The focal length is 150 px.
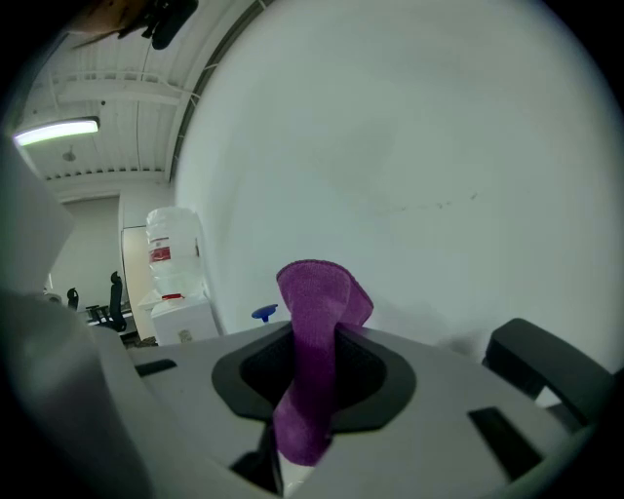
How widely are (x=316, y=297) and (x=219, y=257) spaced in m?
0.48

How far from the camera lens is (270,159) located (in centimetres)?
23.5

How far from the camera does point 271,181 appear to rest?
23.8 centimetres

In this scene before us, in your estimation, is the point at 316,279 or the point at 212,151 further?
the point at 212,151

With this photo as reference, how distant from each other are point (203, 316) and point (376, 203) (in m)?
0.84

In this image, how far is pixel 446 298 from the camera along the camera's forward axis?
0.11 metres

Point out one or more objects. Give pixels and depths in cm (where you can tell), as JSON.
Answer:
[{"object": "cloth", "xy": [314, 298], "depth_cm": 8.9}, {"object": "water jug", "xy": [173, 246]}]

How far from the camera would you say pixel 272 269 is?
265 millimetres

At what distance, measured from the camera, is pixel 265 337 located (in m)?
0.07

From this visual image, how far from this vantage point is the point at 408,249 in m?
0.13

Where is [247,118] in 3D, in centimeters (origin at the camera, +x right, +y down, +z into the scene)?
(-16.5, -32.7, 27.6)

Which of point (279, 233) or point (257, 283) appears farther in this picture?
point (257, 283)

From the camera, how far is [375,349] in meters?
0.06

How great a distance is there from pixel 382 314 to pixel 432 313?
0.05 metres

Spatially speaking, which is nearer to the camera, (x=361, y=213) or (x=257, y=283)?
(x=361, y=213)

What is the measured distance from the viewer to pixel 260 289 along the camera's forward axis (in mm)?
303

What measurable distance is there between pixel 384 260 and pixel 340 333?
9.3 cm

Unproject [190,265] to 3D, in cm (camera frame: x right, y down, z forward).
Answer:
(-64.2, 8.5, 63.6)
